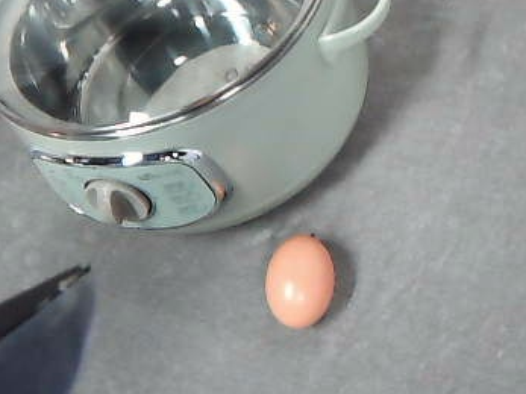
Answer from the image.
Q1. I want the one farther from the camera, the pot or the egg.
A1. pot

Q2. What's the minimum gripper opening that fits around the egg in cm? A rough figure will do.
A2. 4

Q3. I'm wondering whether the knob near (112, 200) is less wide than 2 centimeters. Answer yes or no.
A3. no

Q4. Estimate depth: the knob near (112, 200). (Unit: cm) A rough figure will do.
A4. 40

